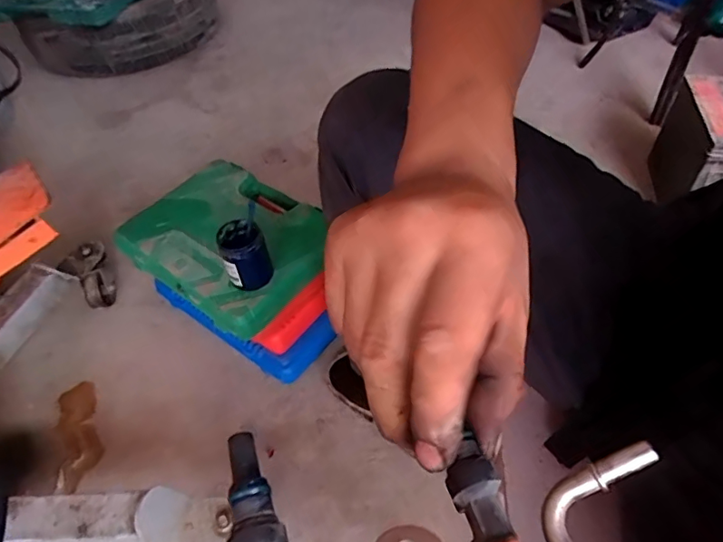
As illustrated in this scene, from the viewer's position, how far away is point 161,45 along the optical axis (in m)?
1.543

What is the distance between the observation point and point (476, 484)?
6.81 inches

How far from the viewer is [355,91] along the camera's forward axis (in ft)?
1.456

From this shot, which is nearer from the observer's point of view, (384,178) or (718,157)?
(384,178)

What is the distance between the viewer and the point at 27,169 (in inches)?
21.19

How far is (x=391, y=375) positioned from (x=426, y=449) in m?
0.028

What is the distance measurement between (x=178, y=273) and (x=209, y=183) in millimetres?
188

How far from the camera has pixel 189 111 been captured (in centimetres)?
143.2

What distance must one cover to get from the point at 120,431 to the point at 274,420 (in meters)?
0.233

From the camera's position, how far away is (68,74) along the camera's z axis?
1.482 m

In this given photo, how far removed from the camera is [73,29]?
1380 mm

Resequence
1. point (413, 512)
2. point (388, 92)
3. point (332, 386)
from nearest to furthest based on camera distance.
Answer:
point (388, 92), point (413, 512), point (332, 386)

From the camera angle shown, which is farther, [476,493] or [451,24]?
[451,24]

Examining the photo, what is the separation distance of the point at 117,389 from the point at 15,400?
153mm

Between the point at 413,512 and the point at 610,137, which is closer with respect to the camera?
the point at 413,512

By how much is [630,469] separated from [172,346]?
0.830m

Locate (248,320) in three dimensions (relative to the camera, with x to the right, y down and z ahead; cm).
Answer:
(-14.9, 6.5, 66.3)

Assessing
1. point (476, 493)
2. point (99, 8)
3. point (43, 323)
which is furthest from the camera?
point (99, 8)

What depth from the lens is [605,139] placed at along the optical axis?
1228 millimetres

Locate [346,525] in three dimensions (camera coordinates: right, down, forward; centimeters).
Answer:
(-1.9, 33.6, 66.8)

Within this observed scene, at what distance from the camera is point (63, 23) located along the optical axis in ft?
4.501

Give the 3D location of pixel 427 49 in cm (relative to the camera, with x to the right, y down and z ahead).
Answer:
(4.0, -13.4, 30.7)

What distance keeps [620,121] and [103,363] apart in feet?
4.151
